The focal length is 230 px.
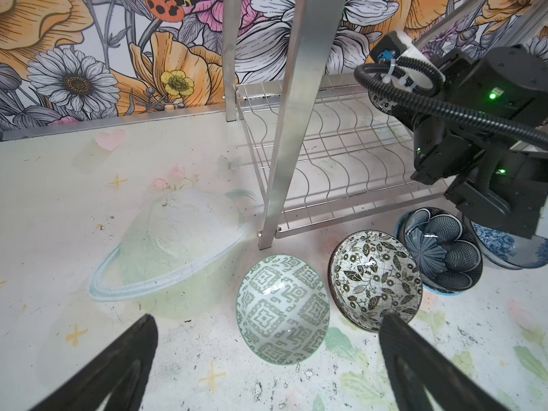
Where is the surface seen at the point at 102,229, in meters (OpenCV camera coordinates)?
(-0.270, 0.036, 0.359)

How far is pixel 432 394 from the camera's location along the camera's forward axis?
7.3 centimetres

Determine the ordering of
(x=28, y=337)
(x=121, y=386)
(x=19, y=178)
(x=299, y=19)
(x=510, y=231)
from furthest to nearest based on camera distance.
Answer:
(x=19, y=178), (x=28, y=337), (x=510, y=231), (x=299, y=19), (x=121, y=386)

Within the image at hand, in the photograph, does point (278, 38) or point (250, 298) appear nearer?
point (250, 298)

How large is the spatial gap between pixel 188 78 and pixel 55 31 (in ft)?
0.65

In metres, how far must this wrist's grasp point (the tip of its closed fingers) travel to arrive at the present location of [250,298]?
0.24

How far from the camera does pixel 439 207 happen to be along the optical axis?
452mm

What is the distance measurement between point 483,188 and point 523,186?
0.03 meters

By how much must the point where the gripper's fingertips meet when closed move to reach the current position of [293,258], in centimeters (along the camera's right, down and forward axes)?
(2.8, 1.9, 22.5)

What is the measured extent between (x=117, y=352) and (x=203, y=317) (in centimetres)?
28.1

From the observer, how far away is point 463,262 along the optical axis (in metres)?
0.35

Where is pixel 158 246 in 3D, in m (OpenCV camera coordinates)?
(-0.180, 0.059, 0.359)

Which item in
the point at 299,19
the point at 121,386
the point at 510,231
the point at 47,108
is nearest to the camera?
the point at 121,386

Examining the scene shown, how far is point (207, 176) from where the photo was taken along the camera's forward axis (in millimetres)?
420

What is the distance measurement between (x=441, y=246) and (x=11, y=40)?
72.3cm

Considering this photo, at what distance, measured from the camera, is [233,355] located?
0.31m

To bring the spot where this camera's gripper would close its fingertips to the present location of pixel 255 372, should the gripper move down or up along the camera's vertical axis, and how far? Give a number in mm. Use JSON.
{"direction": "down", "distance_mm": 157}

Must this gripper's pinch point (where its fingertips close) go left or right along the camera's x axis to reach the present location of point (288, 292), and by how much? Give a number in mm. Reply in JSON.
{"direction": "right", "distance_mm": 23}

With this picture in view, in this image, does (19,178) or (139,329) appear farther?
(19,178)

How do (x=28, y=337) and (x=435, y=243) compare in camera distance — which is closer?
(x=28, y=337)

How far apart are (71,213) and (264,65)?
431 millimetres

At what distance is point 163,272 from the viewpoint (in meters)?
0.34

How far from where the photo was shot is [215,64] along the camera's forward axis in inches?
17.41

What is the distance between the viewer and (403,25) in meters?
0.49

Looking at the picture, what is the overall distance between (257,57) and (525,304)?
2.038 ft

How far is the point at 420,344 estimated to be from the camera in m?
0.08

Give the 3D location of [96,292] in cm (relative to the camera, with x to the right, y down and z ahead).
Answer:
(-24.9, 11.4, 32.3)
